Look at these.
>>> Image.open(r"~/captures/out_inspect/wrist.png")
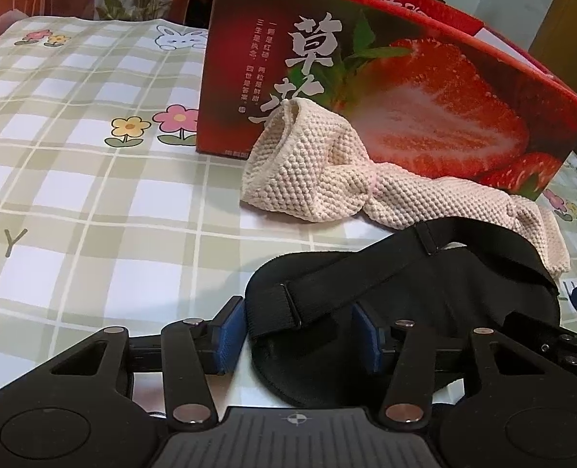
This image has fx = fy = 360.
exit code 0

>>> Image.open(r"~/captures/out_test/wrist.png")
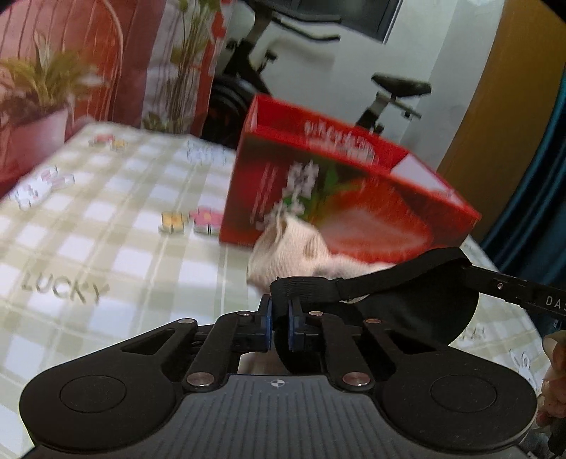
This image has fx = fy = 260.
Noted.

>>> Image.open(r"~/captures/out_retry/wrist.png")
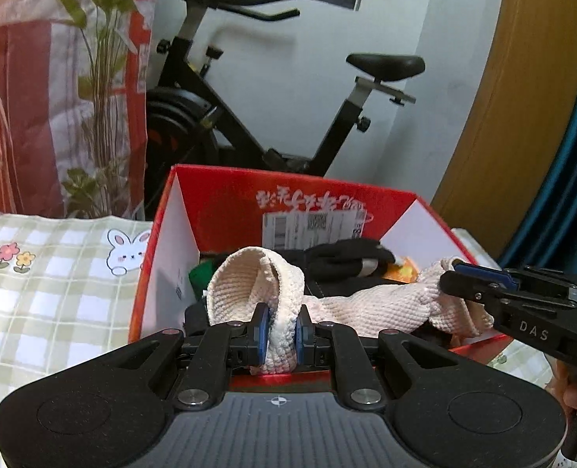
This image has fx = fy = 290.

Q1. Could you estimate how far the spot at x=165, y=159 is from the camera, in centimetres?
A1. 93.8 cm.

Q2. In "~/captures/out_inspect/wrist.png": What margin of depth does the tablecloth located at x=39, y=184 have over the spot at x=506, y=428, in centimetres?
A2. 13.6 cm.

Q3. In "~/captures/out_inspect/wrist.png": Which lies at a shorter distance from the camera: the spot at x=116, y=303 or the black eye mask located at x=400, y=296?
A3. The spot at x=116, y=303.

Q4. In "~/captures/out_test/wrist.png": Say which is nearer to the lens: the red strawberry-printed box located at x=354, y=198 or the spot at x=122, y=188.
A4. The red strawberry-printed box located at x=354, y=198.

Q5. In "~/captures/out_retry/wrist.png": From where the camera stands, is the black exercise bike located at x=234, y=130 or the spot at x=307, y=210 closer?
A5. The spot at x=307, y=210.

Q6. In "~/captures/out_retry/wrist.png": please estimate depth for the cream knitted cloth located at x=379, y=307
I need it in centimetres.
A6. 18.3 cm.

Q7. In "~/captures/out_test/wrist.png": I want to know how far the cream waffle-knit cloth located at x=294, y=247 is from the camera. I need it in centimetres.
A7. 23.1 cm.

